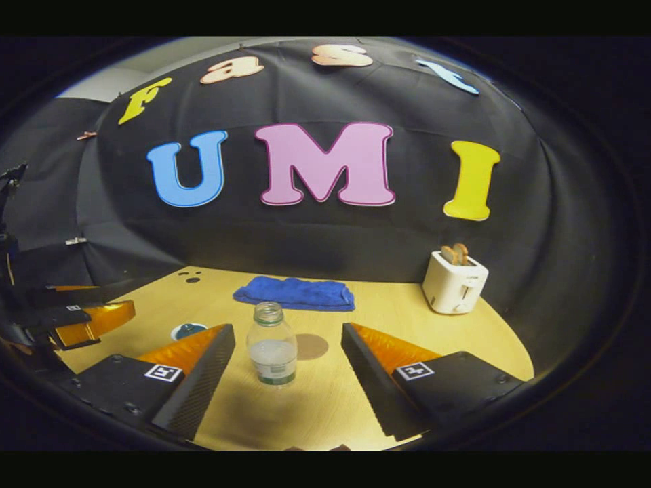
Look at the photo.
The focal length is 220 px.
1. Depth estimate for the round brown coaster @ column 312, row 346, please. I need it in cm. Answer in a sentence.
Along the camera's viewing axis, the round brown coaster @ column 312, row 346 is 41.9 cm out.
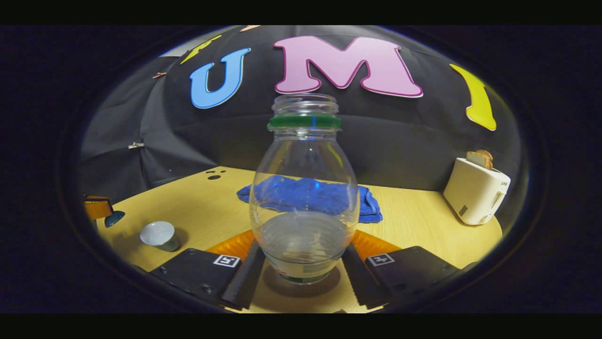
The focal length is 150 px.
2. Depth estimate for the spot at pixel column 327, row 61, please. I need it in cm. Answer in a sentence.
Along the camera's viewing axis, the spot at pixel column 327, row 61 is 28.0 cm out.
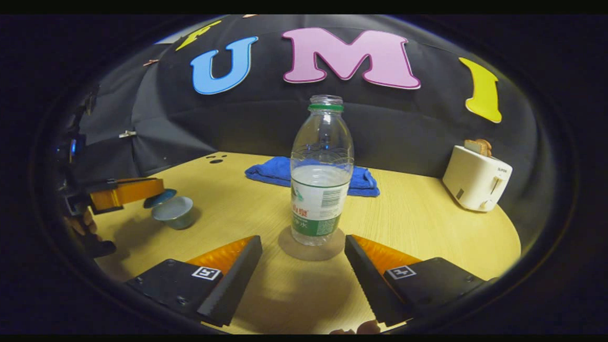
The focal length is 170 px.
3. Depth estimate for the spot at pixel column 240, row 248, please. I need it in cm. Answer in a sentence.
Along the camera's viewing axis, the spot at pixel column 240, row 248 is 11.2 cm out.
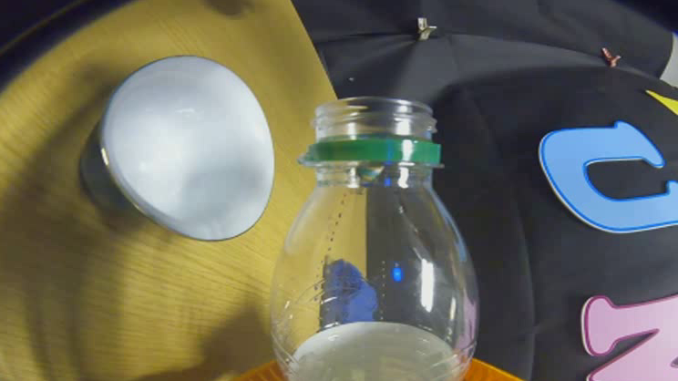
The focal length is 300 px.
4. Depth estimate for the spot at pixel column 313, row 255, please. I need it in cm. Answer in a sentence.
Along the camera's viewing axis, the spot at pixel column 313, row 255 is 8.0 cm out.
